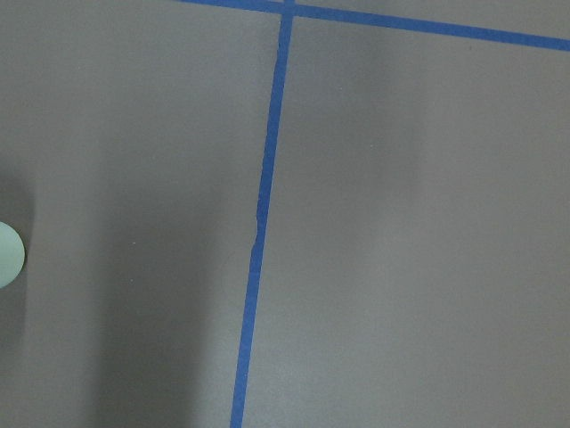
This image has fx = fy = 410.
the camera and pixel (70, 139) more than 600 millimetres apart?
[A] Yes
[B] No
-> B
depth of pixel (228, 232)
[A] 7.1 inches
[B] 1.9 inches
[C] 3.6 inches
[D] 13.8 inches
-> D
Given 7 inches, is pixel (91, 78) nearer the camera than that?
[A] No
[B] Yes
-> A
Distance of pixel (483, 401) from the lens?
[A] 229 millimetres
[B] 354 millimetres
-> B
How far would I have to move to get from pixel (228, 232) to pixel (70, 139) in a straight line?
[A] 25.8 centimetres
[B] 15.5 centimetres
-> B
